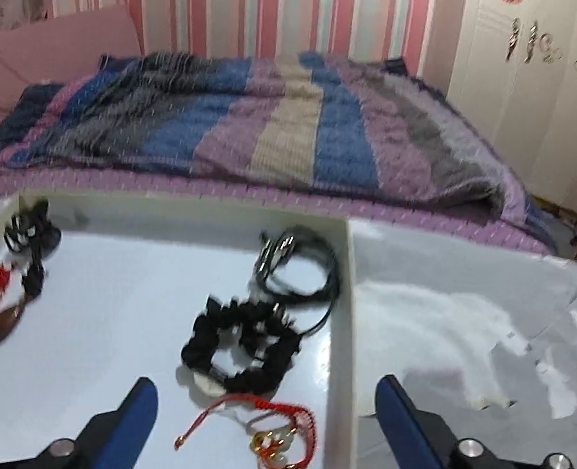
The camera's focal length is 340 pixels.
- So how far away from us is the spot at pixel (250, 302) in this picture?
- About 21.0 centimetres.
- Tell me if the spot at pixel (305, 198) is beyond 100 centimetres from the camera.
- no
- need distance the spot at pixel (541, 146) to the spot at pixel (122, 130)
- That's roughly 248.9 centimetres.
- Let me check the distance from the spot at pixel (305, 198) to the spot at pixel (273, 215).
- That's roughly 57.3 centimetres.
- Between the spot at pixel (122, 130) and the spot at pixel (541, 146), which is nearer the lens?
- It looks like the spot at pixel (122, 130) is nearer.
